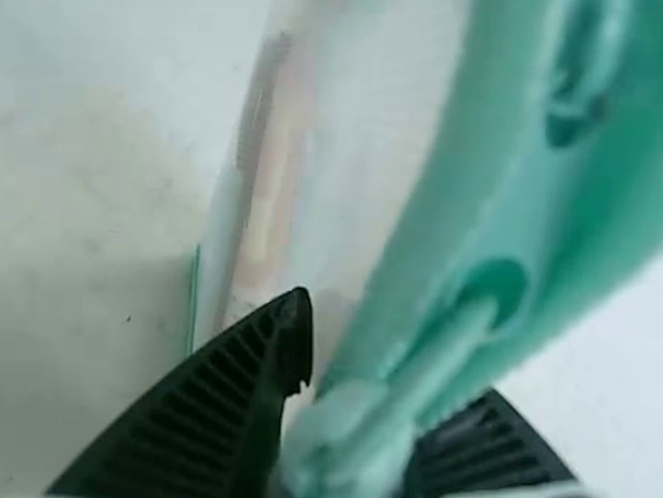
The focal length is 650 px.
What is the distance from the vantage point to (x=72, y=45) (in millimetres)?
292

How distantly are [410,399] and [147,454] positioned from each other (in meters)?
0.036

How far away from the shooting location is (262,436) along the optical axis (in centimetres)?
9.8

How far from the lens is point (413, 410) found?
82 millimetres

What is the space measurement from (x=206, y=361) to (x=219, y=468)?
22 millimetres

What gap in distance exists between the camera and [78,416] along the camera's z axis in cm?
21.8

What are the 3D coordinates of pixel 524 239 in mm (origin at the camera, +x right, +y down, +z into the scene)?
(23, -1, 77)

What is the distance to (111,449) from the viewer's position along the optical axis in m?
0.090

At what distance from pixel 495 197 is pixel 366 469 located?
0.124 ft

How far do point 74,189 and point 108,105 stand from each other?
45mm

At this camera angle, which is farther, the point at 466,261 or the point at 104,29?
the point at 104,29

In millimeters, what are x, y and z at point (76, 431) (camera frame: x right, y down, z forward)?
(-80, 57, 215)

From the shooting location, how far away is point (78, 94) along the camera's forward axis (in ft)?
0.918

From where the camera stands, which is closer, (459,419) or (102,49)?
(459,419)

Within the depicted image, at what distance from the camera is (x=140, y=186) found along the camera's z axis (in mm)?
267

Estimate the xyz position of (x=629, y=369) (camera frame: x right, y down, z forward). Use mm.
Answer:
(136, 55, 290)

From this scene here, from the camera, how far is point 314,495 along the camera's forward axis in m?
0.085

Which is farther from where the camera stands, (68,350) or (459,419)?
(68,350)

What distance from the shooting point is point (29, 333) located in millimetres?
226

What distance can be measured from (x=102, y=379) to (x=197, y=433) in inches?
5.75
